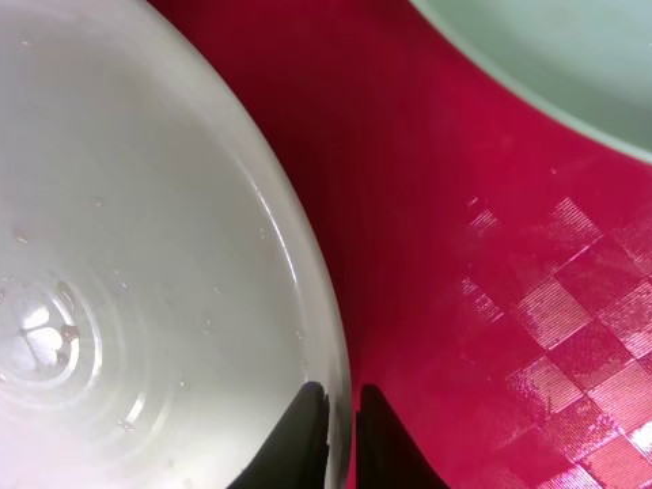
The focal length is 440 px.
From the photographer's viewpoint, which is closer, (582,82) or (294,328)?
(582,82)

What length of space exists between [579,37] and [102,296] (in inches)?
4.52

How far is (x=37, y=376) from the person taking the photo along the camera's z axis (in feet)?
0.394

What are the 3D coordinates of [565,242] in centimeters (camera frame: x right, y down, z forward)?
(4.7, 0.0, 8.5)

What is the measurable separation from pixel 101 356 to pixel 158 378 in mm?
17

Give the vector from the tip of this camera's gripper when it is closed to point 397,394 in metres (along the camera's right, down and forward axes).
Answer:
(0.014, 0.001, 0.008)

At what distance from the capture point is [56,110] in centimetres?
9.9

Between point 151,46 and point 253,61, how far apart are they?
2.1cm

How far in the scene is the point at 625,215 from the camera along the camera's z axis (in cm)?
8.1

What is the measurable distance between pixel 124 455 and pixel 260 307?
60mm

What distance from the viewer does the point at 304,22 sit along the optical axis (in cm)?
8.7

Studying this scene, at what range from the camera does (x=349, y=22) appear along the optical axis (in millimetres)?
85

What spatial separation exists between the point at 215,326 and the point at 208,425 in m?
0.027

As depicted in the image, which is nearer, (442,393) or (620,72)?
(620,72)

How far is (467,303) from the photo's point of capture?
0.305 ft

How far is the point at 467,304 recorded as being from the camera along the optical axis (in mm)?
93

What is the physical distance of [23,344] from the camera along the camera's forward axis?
11.8 centimetres

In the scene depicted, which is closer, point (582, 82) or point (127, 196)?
point (582, 82)

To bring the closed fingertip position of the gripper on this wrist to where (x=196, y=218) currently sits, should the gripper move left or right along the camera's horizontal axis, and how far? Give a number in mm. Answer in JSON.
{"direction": "left", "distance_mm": 31}

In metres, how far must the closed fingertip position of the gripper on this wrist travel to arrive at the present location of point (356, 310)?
0.021

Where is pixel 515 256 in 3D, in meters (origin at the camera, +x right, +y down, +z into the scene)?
(0.038, 0.002, 0.088)

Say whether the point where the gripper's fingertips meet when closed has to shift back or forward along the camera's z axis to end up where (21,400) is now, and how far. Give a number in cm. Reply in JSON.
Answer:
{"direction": "forward", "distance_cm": 2.9}

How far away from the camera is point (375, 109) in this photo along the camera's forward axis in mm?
88

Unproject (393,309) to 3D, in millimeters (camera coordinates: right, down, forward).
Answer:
(15, 14, 97)
